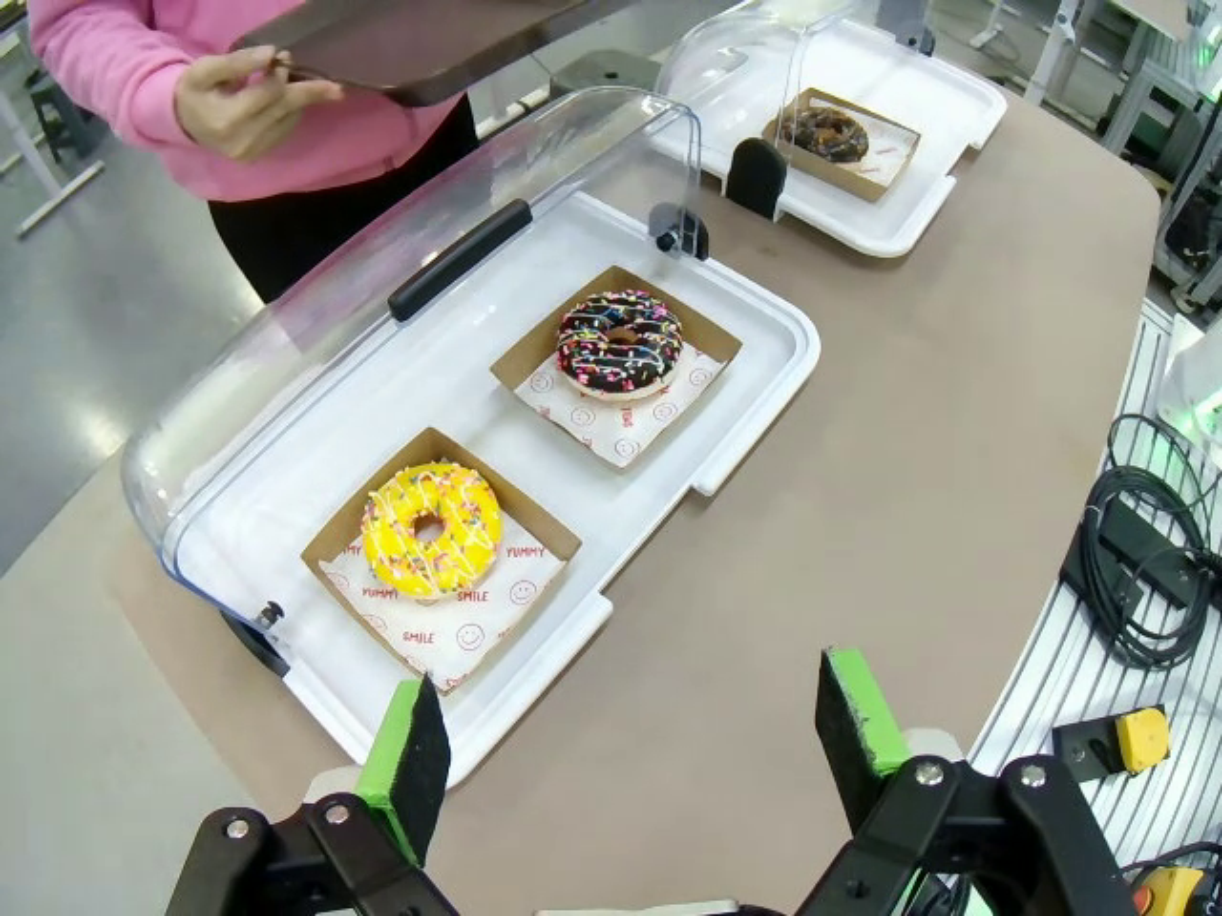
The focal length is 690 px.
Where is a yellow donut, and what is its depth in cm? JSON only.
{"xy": [447, 495], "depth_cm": 44.3}
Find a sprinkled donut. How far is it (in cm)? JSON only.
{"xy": [621, 338], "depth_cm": 49.6}
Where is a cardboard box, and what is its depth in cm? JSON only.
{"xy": [531, 357], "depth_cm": 51.6}
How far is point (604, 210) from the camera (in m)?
0.59
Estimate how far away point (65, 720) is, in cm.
114.4
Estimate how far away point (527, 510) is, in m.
0.46
